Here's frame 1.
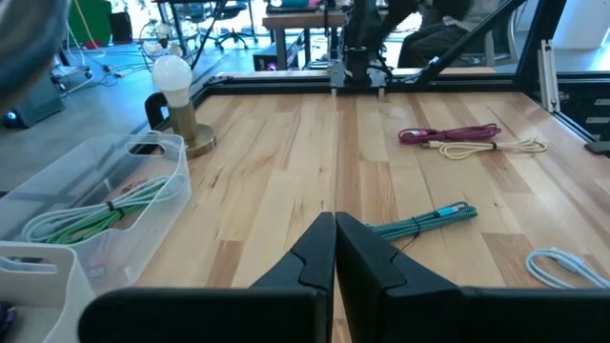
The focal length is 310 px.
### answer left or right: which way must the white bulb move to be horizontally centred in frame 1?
right

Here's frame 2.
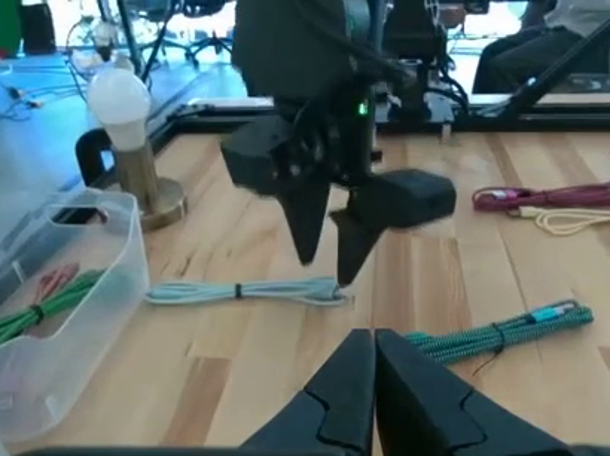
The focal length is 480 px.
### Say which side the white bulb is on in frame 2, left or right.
left

